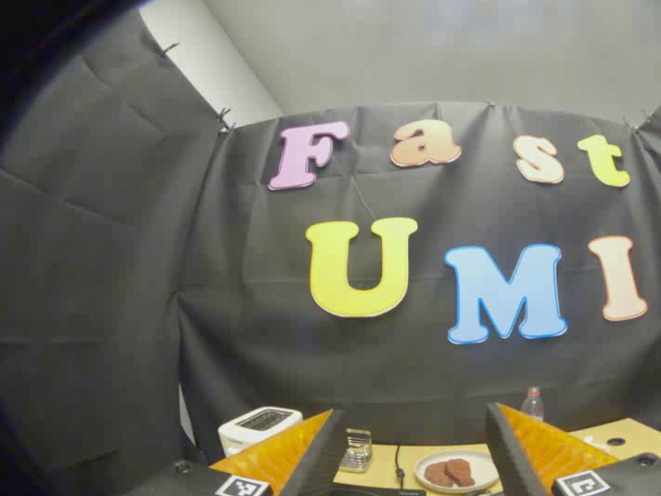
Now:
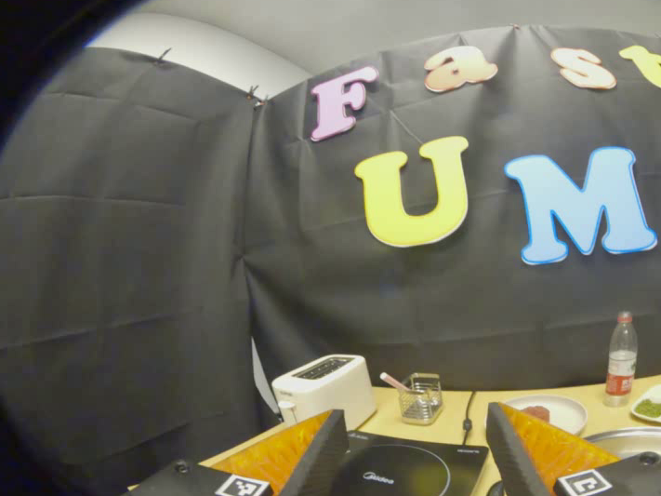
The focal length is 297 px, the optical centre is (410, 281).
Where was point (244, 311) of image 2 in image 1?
[174, 349]
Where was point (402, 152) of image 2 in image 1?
[354, 223]
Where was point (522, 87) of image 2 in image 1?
[478, 174]
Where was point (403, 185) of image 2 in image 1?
[350, 257]
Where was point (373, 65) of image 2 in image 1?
[346, 121]
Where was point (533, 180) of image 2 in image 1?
[468, 269]
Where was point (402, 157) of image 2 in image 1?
[353, 229]
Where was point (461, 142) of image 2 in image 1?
[411, 225]
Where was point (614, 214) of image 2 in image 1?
[533, 305]
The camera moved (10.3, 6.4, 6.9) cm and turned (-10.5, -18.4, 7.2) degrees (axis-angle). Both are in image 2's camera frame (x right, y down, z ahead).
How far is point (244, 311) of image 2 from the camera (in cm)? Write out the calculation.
Same point in image 1: (174, 349)
Lens distortion: too large to triangulate
Estimated depth ≈ 94.5 cm
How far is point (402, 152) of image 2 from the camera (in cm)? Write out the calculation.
Same point in image 1: (354, 223)
Lens distortion: too large to triangulate
Estimated depth ≈ 81.6 cm
